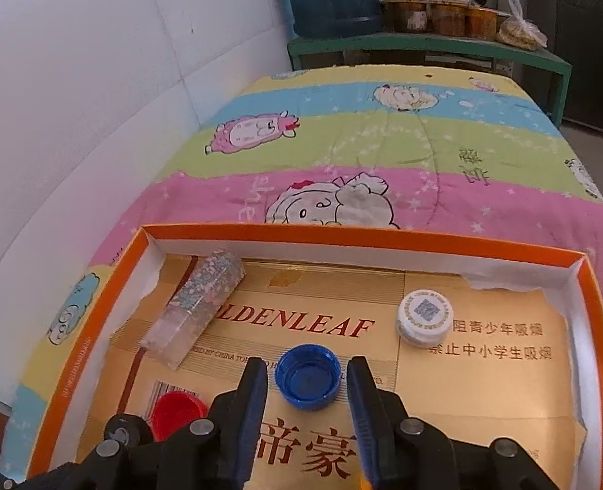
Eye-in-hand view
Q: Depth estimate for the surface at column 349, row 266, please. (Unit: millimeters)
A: The depth is 192 mm.
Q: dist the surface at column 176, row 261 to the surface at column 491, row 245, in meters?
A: It's about 0.215 m.
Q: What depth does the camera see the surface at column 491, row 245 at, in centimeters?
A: 15.1 cm from the camera.
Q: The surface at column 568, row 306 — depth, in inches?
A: The surface at column 568, row 306 sits about 5.4 in away.
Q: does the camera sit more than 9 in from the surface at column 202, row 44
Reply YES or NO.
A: YES.
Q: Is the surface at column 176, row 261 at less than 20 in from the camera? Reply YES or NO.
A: YES.
